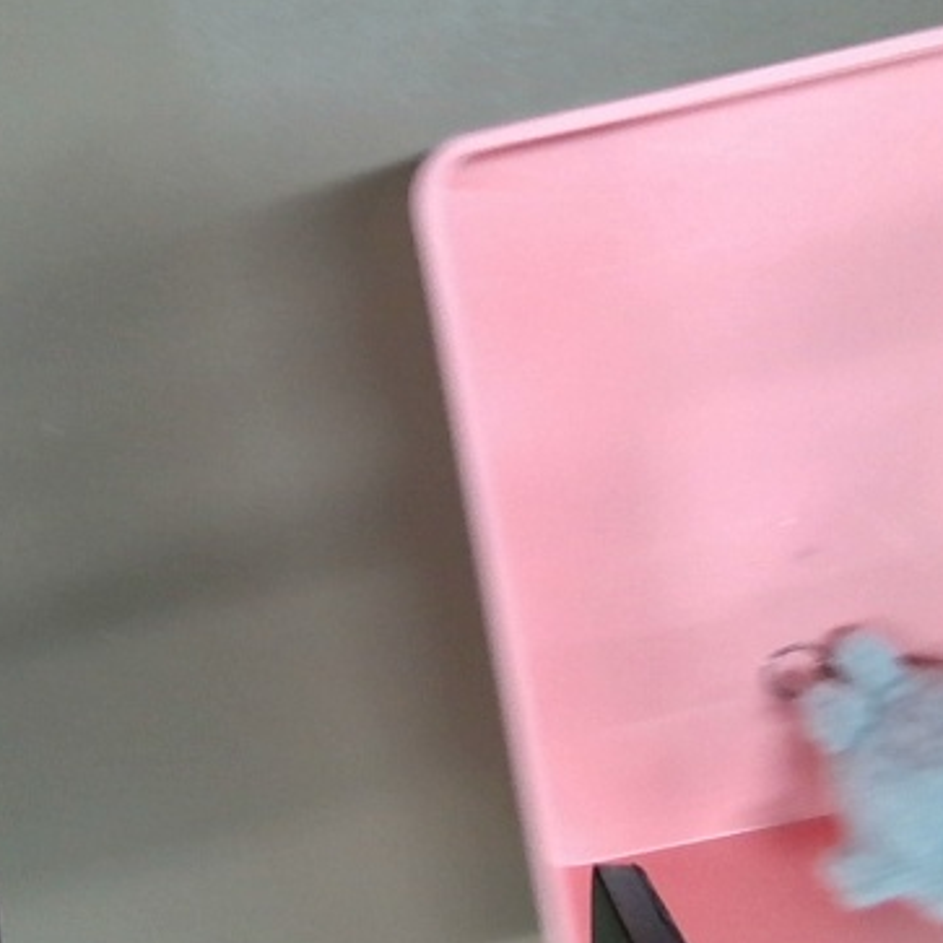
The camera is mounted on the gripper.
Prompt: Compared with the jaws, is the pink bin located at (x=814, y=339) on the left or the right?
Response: right

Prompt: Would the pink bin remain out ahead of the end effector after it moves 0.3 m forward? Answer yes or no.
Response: no

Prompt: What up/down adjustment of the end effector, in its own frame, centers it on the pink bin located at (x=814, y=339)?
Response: up: 0.100 m

